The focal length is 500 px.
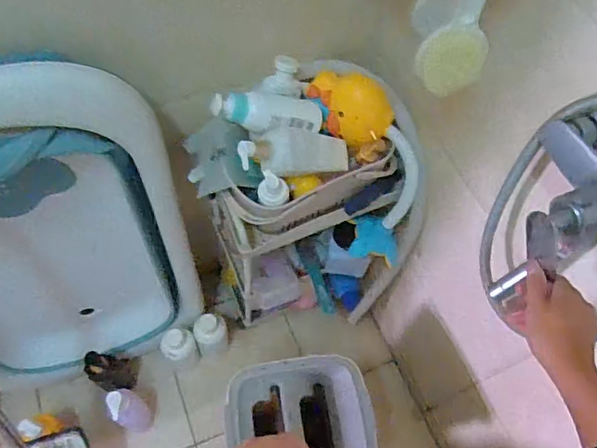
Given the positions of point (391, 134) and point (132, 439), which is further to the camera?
point (132, 439)

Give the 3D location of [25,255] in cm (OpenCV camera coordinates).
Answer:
(-53.4, 6.2, 97.6)

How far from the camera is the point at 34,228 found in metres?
0.931

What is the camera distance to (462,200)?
2.563ft

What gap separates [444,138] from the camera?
0.767m

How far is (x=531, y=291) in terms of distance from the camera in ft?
1.470

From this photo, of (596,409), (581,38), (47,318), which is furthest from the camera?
(47,318)

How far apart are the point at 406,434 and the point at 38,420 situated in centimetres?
81.1

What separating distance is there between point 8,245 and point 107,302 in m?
0.237

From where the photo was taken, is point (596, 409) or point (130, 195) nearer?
point (596, 409)

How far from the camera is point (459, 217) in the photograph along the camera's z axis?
80.3cm

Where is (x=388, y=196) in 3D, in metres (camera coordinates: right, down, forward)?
(0.157, -0.049, 0.870)

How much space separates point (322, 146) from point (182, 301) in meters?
0.532

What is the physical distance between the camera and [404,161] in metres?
0.821

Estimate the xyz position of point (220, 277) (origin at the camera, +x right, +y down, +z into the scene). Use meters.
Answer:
(-0.197, 0.136, 1.260)

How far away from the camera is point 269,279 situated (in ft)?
3.183

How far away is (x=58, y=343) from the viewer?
3.648ft

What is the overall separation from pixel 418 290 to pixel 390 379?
0.330m

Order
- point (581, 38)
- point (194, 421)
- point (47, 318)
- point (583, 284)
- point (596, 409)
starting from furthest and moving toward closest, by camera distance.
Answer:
point (194, 421) → point (47, 318) → point (583, 284) → point (581, 38) → point (596, 409)

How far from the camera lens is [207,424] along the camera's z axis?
1.156m

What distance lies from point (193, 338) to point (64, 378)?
321 mm

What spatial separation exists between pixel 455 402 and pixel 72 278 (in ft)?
2.726

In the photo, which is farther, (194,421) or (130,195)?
(194,421)
